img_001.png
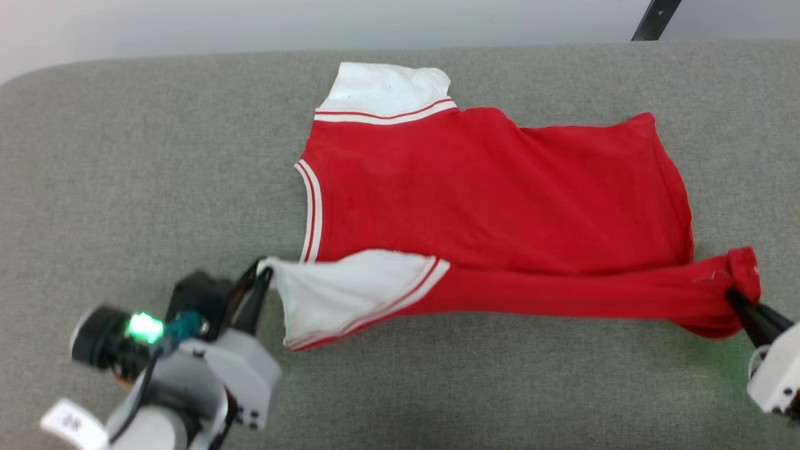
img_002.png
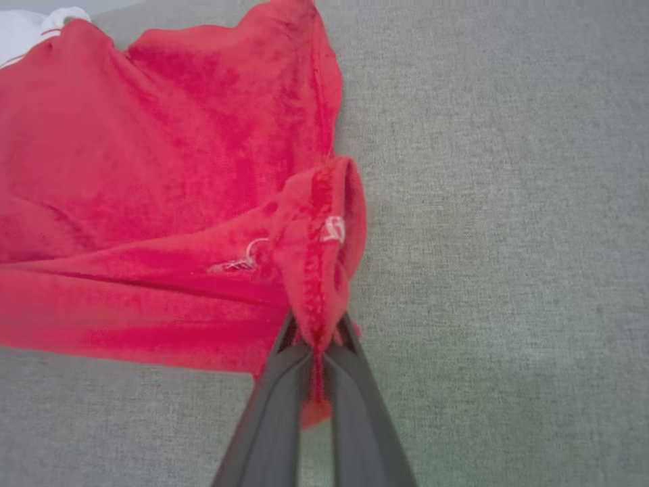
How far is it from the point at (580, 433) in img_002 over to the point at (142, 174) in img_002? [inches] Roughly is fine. 10in.
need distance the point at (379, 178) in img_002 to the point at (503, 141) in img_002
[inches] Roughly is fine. 3in.
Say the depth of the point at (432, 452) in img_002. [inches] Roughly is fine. 5in.
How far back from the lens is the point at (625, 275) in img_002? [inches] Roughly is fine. 6in.
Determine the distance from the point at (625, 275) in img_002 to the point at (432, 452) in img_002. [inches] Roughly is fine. 5in.
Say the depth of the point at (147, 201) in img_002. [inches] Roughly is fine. 7in.
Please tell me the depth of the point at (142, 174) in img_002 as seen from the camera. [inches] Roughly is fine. 8in.
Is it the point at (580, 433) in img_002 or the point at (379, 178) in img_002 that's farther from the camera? The point at (379, 178) in img_002.
